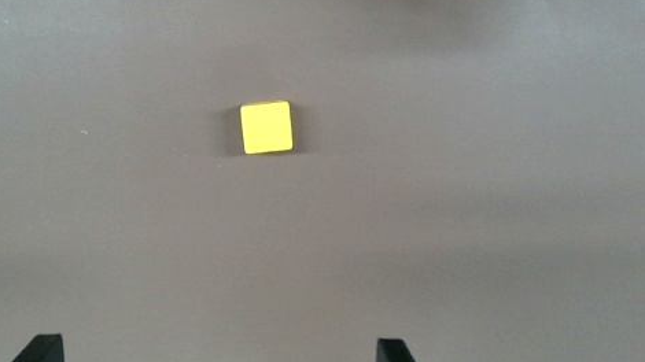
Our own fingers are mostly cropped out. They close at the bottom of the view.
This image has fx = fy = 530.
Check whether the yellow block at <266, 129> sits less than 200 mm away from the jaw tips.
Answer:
No.
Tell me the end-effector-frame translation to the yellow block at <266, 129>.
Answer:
21 mm to the right; 45 mm up; 386 mm forward.
